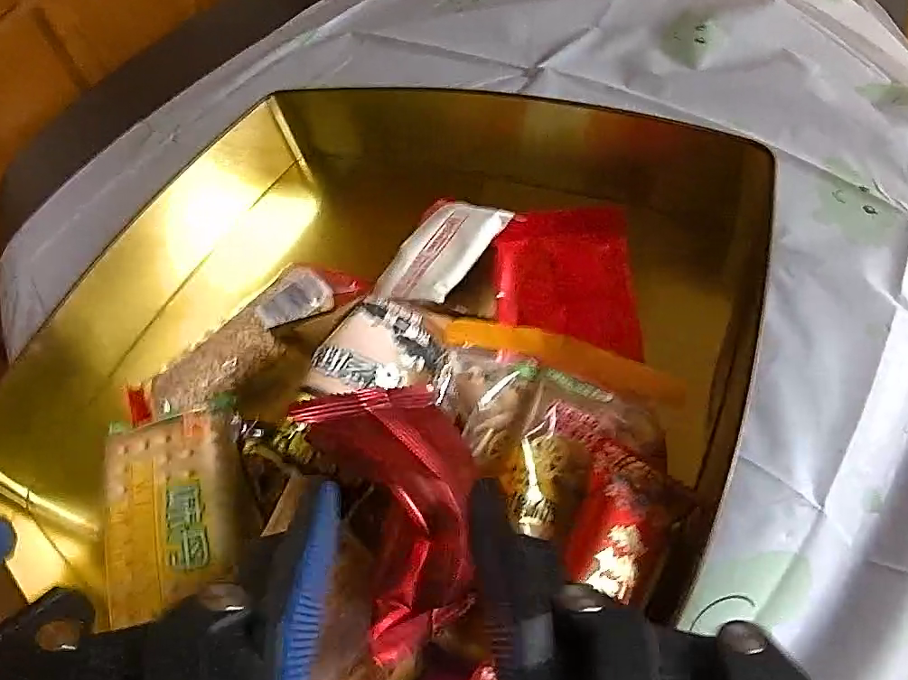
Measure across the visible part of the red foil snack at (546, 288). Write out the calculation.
Real size ≈ 5.2 cm
Opposite edges: (497, 291), (631, 283)
Size in pixels = √((631 - 497)² + (291 - 283)²) = 134 px
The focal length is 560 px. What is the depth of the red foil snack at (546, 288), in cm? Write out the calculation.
Distance = focal length · real size / size in pixels = 560 · 5.2 / 134 = 21.7 cm
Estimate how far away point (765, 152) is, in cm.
16.6
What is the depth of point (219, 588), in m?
0.080
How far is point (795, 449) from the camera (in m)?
0.155
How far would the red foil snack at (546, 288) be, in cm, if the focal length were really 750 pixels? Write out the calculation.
Distance = focal length · real size / size in pixels = 750 · 5.2 / 134 = 29.1 cm
